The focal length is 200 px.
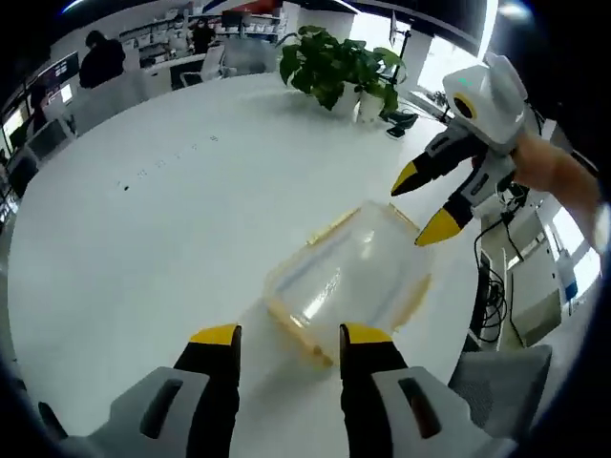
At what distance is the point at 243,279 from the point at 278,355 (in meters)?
0.09

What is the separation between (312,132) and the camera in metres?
0.45

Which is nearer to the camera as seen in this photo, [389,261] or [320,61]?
[389,261]

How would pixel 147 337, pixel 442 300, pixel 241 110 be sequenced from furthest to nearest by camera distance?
pixel 241 110
pixel 442 300
pixel 147 337

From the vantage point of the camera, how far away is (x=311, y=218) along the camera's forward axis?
287 mm

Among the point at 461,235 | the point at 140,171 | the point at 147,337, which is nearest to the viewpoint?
the point at 147,337

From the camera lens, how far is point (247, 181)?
0.31 meters

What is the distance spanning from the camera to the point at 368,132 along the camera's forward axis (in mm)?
524

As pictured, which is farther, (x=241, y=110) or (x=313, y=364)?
(x=241, y=110)

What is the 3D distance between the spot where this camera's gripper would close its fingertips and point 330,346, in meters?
0.10

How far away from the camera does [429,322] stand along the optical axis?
0.22m

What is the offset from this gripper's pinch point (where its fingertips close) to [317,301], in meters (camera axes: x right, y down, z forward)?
(0.022, 0.028, 0.094)

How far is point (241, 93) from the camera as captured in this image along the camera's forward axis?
573mm

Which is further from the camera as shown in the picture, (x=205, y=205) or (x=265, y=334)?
(x=205, y=205)

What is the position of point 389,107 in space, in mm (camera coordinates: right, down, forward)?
(266, -371, 482)

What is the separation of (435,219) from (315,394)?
209 mm

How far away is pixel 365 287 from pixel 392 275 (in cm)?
5.1

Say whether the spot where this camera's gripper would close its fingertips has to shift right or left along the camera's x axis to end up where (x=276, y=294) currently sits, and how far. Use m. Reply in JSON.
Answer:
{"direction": "left", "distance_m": 0.024}

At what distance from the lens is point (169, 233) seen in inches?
9.07

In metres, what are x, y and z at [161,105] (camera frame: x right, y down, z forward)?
(-0.488, -0.443, 0.483)

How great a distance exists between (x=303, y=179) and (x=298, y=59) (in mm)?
390

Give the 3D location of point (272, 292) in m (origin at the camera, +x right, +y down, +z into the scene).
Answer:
(-0.031, 0.068, 0.215)

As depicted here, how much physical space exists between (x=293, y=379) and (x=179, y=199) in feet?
0.92

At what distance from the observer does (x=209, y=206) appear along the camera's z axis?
0.27 meters

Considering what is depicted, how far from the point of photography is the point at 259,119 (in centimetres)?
44.9

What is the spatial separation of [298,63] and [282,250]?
19.99 inches

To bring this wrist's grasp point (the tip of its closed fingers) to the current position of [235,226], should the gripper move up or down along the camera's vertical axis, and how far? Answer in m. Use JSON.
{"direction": "up", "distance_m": 0.056}
